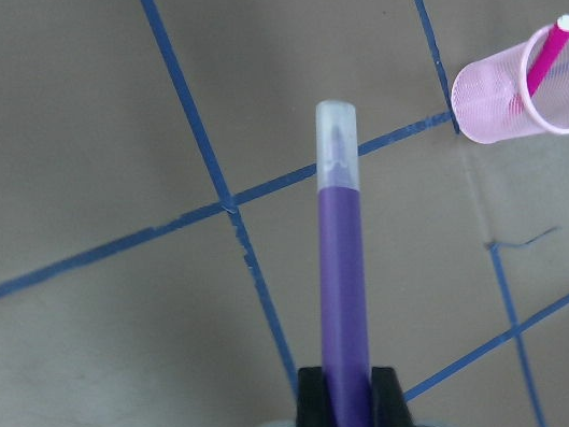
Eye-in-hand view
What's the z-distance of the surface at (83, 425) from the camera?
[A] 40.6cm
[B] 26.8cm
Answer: [A] 40.6cm
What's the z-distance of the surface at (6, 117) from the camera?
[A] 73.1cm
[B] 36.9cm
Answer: [B] 36.9cm
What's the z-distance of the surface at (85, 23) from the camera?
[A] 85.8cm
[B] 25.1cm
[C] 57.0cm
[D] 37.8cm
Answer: [D] 37.8cm
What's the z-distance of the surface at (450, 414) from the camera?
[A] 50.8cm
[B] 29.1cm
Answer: [A] 50.8cm
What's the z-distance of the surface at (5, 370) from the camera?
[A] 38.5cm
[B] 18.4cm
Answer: [A] 38.5cm
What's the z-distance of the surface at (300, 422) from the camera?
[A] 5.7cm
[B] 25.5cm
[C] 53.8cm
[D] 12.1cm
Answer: [D] 12.1cm
